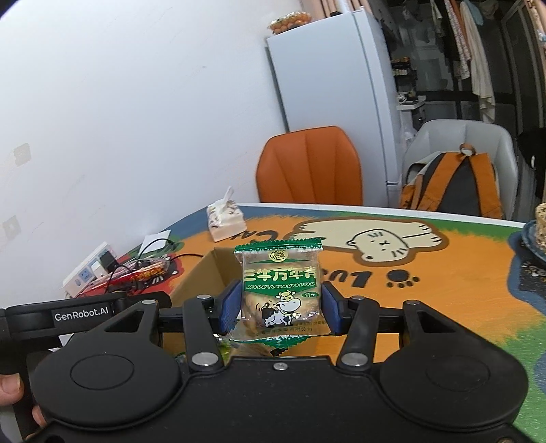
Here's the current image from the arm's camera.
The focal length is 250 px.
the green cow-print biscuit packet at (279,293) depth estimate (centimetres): 13
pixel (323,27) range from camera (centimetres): 87
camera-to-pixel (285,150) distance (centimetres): 114
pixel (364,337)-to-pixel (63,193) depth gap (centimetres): 46
